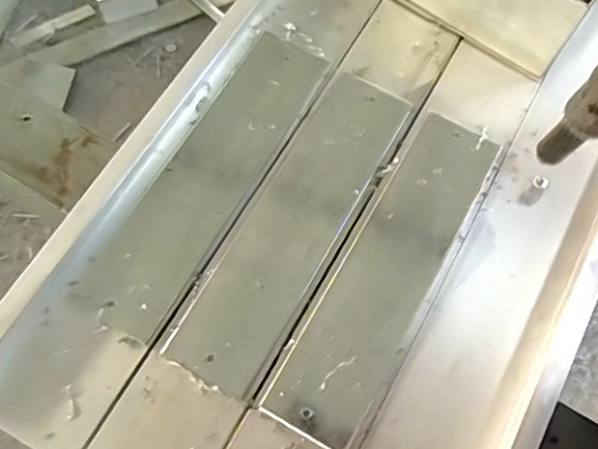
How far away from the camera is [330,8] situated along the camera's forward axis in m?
0.476

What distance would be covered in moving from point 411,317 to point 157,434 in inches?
6.83

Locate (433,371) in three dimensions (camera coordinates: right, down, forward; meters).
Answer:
(0.086, 0.094, 0.375)

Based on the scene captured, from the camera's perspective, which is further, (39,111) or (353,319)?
(39,111)

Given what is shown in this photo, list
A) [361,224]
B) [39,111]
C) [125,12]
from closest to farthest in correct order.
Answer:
[361,224] < [39,111] < [125,12]

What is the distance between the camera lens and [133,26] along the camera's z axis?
1.103m

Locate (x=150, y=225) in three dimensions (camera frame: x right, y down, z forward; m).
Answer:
(-0.100, 0.001, 0.399)

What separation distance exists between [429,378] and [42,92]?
855 mm

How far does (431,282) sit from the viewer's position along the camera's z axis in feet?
1.296

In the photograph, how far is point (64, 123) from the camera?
0.546 metres

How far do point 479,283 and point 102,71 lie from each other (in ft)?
2.857

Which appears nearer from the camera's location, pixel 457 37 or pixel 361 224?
pixel 361 224

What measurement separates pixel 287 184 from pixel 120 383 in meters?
0.169

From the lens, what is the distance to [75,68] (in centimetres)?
107.1

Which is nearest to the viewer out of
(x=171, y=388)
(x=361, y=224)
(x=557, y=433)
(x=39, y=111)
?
(x=171, y=388)

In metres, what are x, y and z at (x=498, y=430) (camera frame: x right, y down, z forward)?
(0.123, 0.127, 0.363)

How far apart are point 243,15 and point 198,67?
5.9 cm

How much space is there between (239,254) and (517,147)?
0.219 m

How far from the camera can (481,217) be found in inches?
16.32

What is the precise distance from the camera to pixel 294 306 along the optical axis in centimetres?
38.5

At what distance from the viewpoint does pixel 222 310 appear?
380 mm

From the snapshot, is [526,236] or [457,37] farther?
[457,37]

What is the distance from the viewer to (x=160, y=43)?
110.3cm
